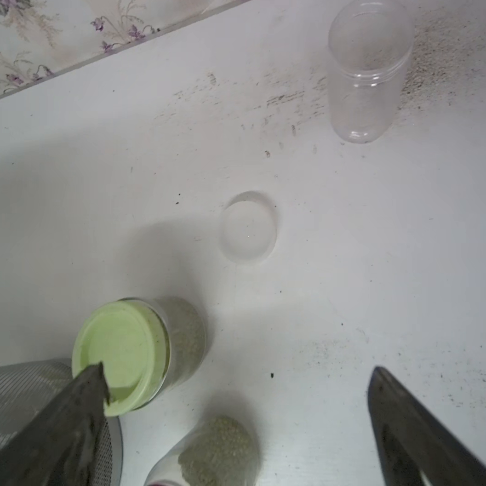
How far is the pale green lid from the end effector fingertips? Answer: The gap is 19.0cm.
